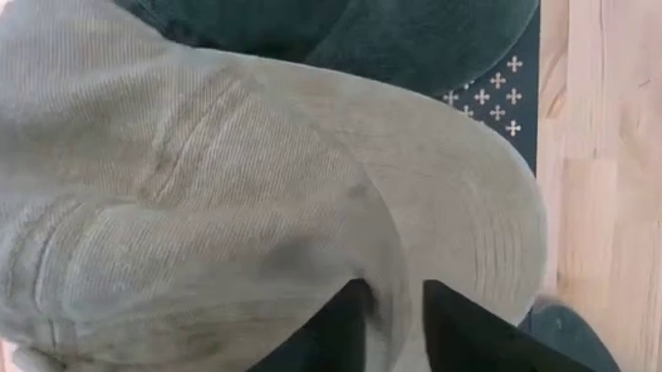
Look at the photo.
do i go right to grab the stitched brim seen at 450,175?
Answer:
yes
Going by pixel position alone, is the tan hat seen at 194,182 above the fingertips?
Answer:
yes
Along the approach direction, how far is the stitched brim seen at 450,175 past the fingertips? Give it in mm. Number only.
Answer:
22
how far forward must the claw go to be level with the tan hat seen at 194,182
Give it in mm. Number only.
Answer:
16
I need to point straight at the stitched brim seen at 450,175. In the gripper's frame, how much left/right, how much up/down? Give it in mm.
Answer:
right: 16; up: 30
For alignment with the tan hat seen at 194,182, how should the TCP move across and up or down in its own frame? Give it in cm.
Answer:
left: 5.7; up: 2.9
